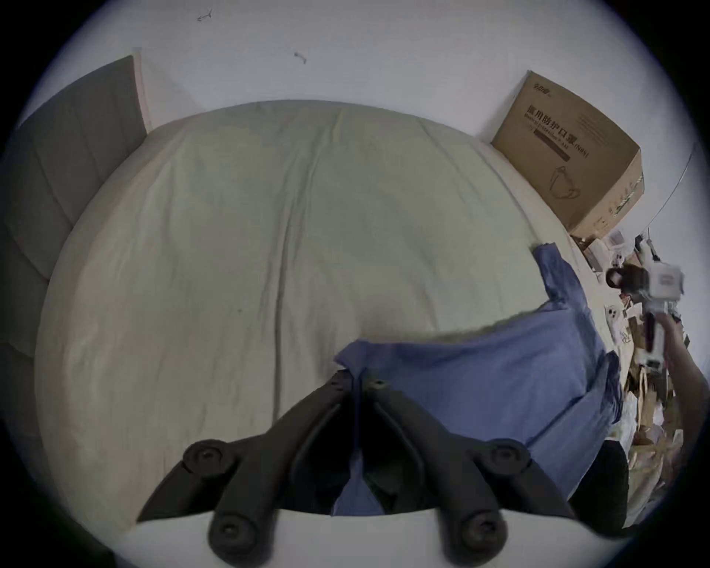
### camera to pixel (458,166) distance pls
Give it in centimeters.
41.8 centimeters

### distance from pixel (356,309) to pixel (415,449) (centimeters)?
14.5 centimeters

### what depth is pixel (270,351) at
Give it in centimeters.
15.7 centimeters

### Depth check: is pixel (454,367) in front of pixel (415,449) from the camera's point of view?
no

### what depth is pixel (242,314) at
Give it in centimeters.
16.6 centimeters

